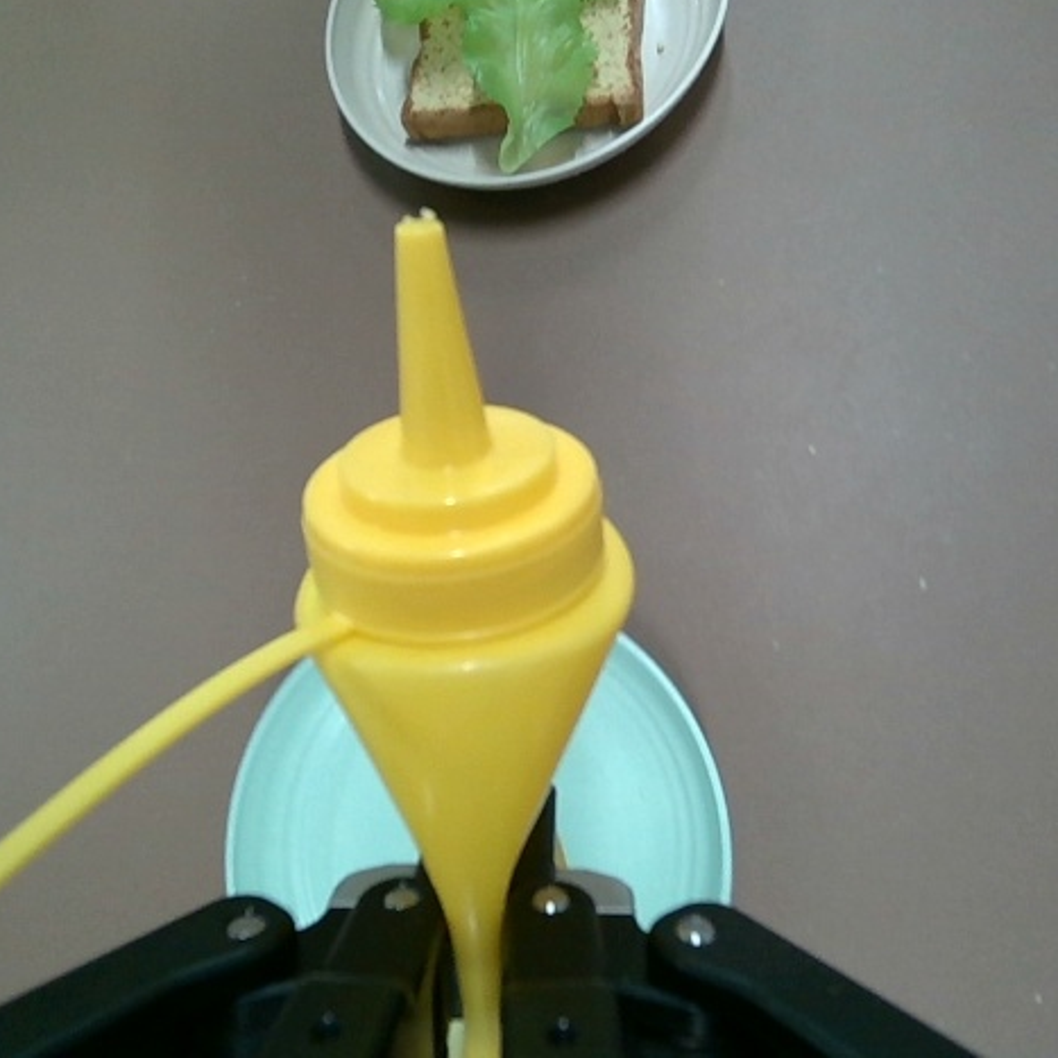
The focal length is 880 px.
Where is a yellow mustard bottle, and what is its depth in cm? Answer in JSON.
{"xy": [472, 560], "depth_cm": 10.4}
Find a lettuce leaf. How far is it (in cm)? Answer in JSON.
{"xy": [526, 44], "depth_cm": 39.0}
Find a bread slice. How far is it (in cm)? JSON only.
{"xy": [447, 107], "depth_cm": 41.1}
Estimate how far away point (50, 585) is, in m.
0.423
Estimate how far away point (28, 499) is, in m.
0.437
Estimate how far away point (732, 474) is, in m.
0.365
